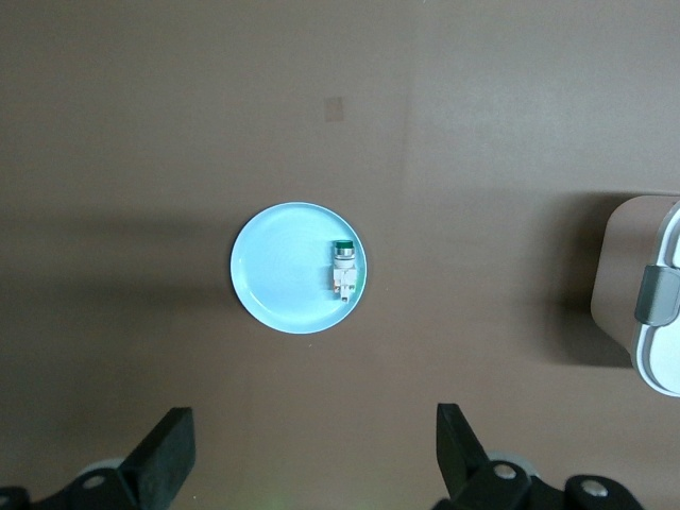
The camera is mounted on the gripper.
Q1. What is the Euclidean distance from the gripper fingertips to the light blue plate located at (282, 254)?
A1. 41.9 cm

